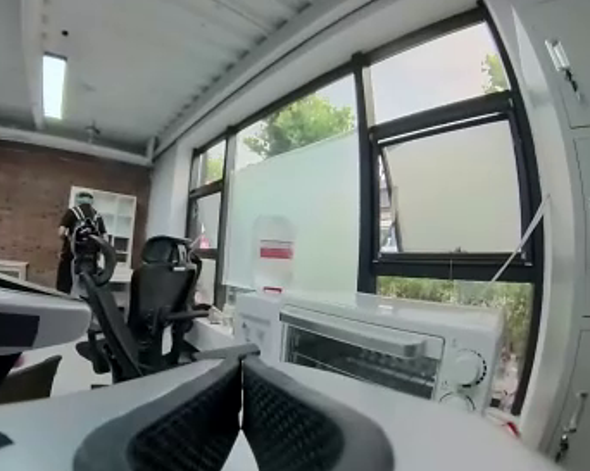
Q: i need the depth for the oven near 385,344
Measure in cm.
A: roughly 36.8 centimeters
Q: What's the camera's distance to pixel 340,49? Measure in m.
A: roughly 1.689 meters
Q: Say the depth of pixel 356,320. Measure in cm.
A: roughly 45.0 centimeters
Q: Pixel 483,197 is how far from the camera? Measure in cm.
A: roughly 130.6 centimeters
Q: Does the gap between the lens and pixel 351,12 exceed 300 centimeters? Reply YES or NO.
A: NO
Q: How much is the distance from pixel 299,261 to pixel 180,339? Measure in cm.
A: roughly 111.0 centimeters
